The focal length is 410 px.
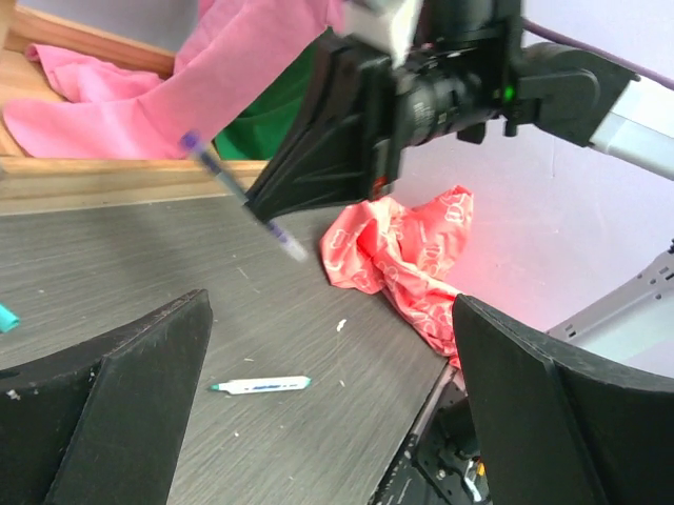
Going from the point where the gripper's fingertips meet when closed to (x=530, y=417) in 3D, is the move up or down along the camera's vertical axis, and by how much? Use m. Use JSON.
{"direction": "down", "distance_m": 0.020}

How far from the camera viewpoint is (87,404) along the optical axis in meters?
0.073

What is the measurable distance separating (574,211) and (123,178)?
67.7cm

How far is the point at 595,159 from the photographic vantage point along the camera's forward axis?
2.179 ft

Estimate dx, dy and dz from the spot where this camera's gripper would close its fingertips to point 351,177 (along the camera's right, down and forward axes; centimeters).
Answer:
(1.2, -7.1, 13.9)

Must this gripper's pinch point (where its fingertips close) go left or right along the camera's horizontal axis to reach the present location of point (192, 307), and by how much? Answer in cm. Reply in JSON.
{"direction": "left", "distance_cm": 4.3}

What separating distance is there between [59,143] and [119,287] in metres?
0.164

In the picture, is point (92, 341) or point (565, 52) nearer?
point (92, 341)

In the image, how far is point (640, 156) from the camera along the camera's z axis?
0.308m

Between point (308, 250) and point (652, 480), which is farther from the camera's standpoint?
point (308, 250)

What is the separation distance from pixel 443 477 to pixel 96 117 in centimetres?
55.1

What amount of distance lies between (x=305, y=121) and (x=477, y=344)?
19.6cm

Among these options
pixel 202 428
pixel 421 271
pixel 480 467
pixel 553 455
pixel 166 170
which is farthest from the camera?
pixel 421 271

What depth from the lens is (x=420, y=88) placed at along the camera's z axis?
0.273 m

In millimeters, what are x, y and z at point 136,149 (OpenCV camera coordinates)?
(-225, -117, 458)

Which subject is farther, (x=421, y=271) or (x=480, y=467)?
(x=421, y=271)

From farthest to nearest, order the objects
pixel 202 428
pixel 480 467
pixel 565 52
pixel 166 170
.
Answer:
pixel 480 467 > pixel 166 170 > pixel 202 428 > pixel 565 52

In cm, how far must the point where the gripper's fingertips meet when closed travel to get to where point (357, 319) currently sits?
44.2

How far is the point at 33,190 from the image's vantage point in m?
0.325

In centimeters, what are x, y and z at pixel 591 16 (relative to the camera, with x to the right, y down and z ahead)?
(39.3, -36.9, 63.1)

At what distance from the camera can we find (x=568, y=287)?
72.0cm

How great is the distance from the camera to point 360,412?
0.463 meters

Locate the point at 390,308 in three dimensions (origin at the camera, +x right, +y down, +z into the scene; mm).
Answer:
(86, 89, 671)

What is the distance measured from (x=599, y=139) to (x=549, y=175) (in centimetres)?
43.7

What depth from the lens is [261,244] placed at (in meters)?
0.541

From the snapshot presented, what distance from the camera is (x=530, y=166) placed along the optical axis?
0.708 metres

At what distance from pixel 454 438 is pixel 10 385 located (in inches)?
21.15
